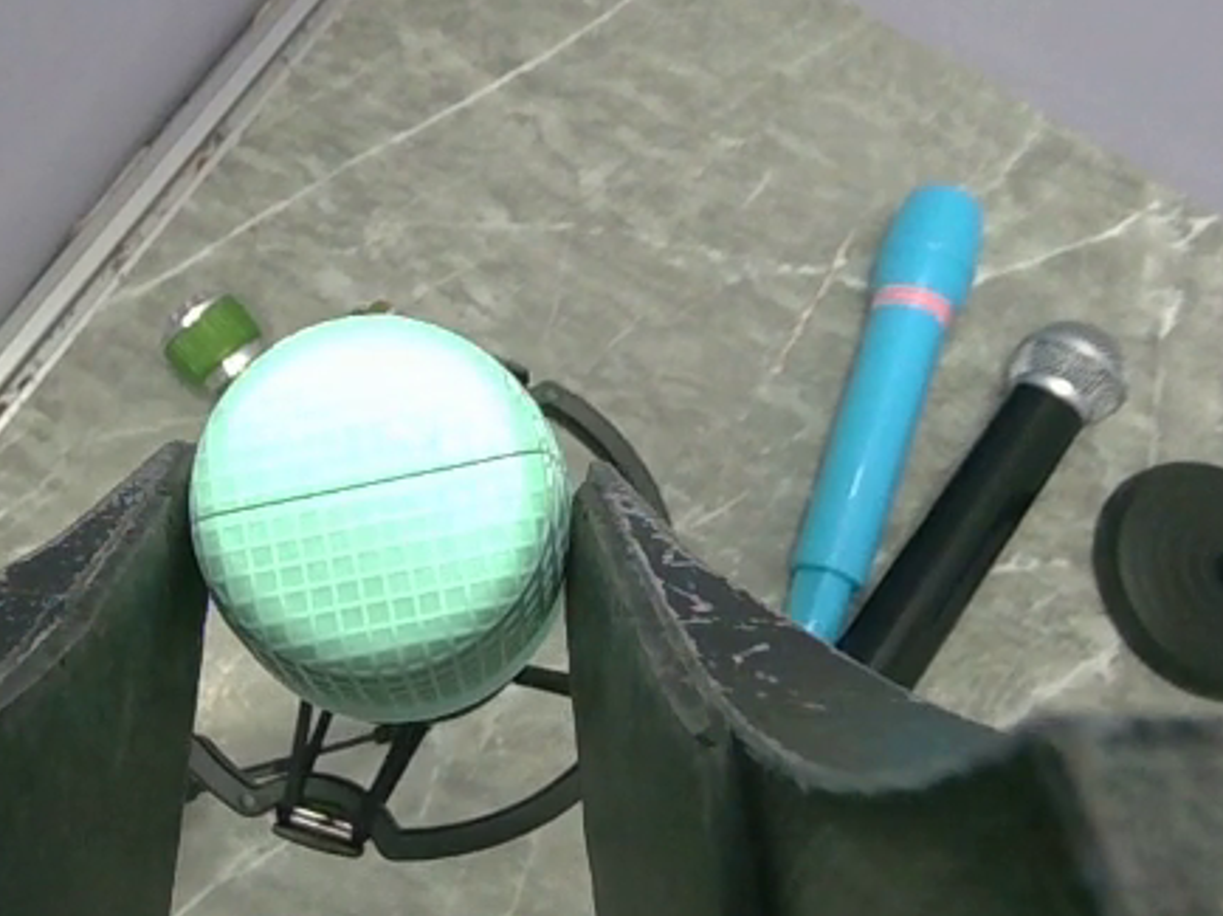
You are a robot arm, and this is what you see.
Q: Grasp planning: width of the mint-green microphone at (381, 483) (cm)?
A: The width of the mint-green microphone at (381, 483) is 4.0 centimetres.
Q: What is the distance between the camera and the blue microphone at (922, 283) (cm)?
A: The camera is separated from the blue microphone at (922, 283) by 56.0 centimetres.
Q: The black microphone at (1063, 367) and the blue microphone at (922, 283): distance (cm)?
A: The segment joining the black microphone at (1063, 367) and the blue microphone at (922, 283) has a length of 7.3 centimetres.
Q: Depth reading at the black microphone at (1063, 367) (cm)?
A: The black microphone at (1063, 367) is at a depth of 55.0 centimetres.
